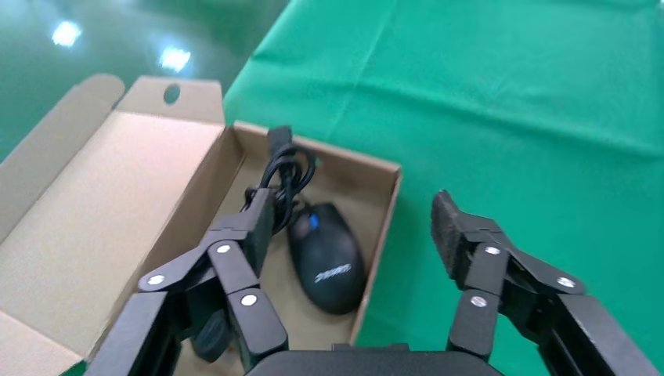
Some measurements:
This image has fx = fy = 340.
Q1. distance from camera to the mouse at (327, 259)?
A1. About 29.3 centimetres.

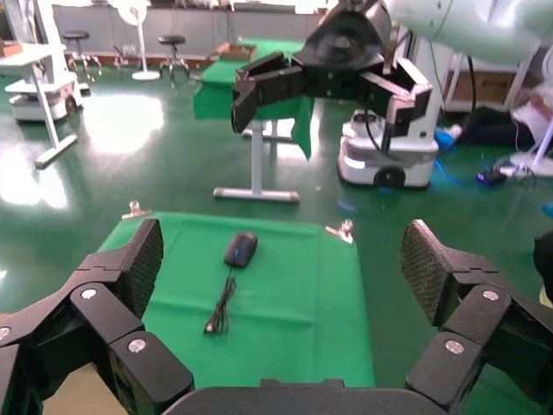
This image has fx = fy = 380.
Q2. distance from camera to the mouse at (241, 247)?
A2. About 82.4 centimetres.

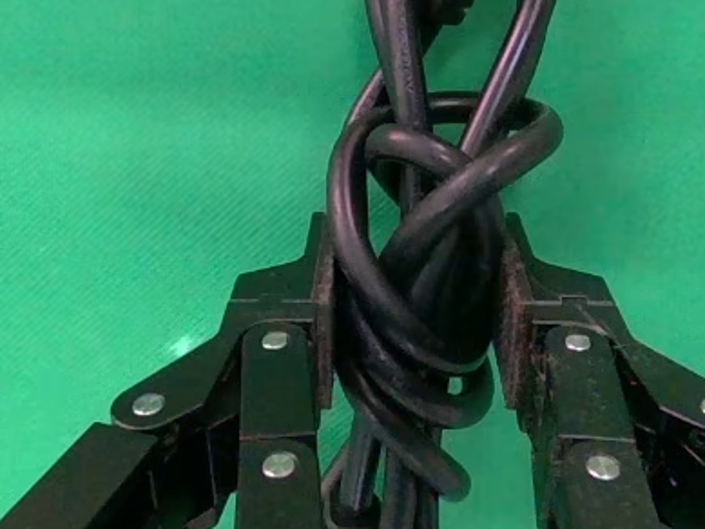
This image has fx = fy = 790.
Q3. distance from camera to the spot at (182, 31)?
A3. About 19.4 centimetres.

